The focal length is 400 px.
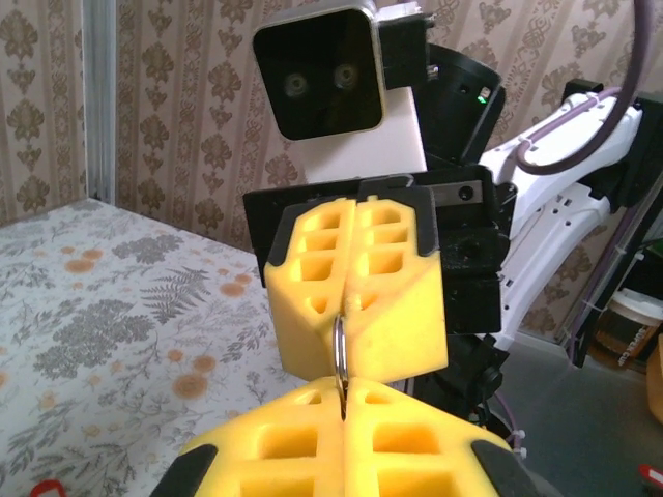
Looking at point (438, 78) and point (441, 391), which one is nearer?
point (438, 78)

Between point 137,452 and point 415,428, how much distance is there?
0.42 m

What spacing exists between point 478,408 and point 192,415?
0.36 metres

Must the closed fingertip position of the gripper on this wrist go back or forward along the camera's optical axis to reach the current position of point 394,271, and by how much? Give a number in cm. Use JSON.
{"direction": "forward", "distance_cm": 1.9}

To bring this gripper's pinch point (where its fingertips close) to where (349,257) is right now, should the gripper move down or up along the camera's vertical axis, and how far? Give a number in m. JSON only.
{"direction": "up", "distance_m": 0.032}

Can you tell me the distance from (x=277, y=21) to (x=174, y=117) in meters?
0.76

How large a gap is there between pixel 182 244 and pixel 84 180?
306 millimetres

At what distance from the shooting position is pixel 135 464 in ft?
1.25

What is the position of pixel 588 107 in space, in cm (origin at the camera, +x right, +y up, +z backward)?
(23.4, 13.1, -36.8)

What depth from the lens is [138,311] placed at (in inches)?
22.58

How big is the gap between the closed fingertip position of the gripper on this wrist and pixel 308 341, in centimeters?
1.6

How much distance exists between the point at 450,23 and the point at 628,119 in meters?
0.39

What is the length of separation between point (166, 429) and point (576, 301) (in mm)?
718

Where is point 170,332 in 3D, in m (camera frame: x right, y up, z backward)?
(-0.226, -0.115, -0.551)

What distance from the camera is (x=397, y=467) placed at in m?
0.06

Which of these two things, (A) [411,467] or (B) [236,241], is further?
(B) [236,241]

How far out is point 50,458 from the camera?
1.213 feet

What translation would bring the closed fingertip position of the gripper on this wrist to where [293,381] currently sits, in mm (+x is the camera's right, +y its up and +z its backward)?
(-56, -139, -434)

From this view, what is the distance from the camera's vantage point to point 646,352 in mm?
736

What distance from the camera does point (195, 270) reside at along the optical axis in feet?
2.30

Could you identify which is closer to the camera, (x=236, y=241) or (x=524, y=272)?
(x=524, y=272)

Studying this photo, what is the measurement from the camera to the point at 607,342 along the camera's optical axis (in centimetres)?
73.5

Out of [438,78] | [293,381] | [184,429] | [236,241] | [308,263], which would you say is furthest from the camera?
[236,241]

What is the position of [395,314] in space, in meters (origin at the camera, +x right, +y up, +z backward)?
(0.014, -0.016, -0.097)

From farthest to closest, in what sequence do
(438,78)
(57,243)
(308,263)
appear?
(57,243), (438,78), (308,263)

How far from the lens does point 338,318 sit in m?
0.10

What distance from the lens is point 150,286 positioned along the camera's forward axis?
631 mm
